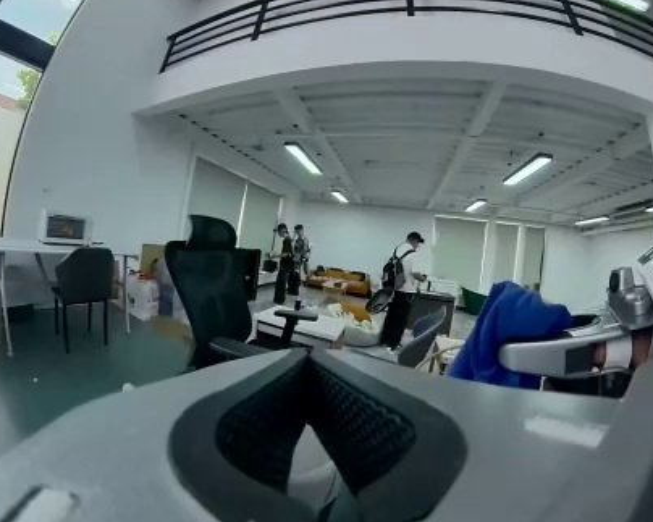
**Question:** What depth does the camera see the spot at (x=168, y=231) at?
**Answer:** About 10.0ft from the camera.

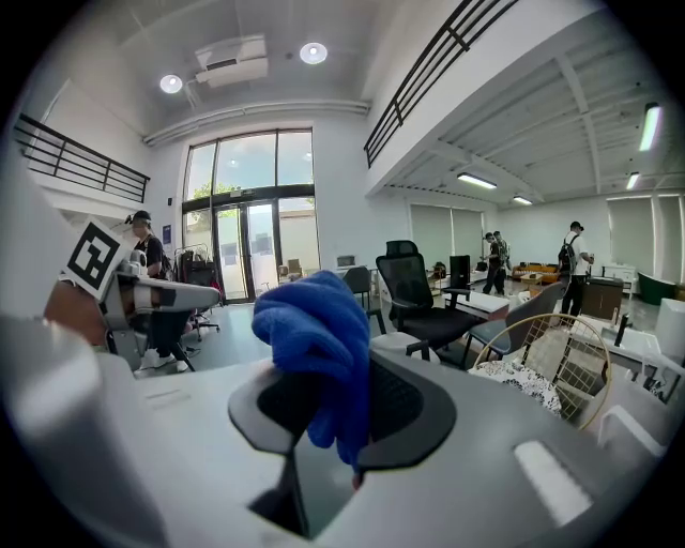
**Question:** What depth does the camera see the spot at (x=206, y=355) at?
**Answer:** About 4.6ft from the camera.

